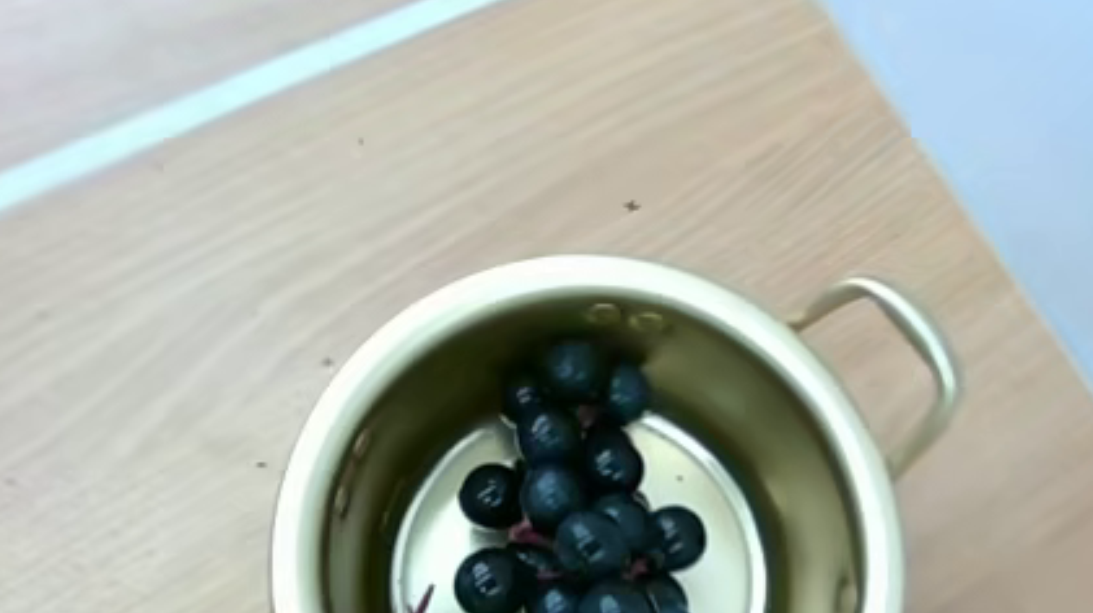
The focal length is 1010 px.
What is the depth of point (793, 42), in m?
0.400
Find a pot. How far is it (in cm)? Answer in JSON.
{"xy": [756, 440], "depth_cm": 31.9}
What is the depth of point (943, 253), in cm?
38.4
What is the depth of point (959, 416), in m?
0.368
